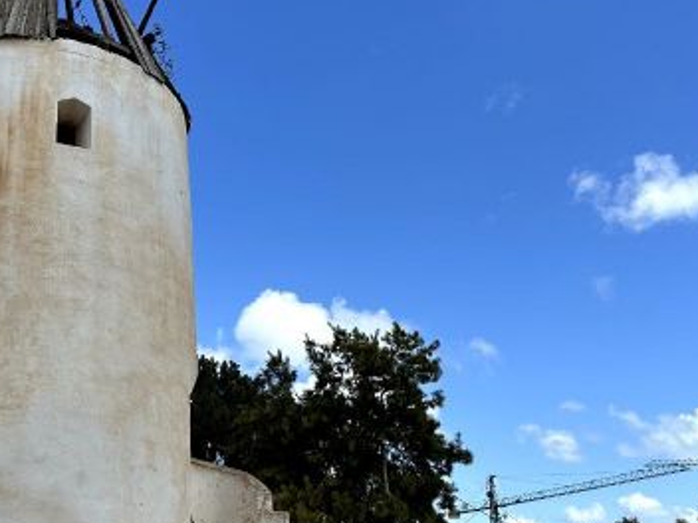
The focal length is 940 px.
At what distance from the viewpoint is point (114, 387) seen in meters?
6.12

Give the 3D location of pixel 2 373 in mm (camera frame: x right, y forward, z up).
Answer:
(-2201, 5777, -708)

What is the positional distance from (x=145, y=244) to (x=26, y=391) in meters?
1.44

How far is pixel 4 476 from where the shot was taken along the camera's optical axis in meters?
5.56

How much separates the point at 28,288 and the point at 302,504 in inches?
833

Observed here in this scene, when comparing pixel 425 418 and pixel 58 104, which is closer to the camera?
pixel 58 104

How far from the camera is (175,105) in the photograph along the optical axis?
7604 mm

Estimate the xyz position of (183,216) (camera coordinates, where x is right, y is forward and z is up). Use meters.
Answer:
(-1.30, 7.33, 0.35)

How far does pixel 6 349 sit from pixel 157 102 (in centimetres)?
243

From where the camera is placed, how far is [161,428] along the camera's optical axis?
637 centimetres

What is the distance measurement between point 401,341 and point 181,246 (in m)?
21.5

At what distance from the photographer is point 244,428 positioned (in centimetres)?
2910

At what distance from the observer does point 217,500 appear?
7035 millimetres

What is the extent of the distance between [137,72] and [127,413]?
8.87 feet

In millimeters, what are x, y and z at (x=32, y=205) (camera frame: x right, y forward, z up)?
(-2147, 6255, 388)

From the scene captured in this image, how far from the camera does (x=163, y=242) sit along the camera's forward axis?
689cm

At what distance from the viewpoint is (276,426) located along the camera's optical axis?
91.1 feet

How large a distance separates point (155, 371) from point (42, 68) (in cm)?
235

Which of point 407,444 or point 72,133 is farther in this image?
point 407,444

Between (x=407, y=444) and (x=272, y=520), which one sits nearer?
(x=272, y=520)

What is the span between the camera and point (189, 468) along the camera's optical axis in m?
6.70
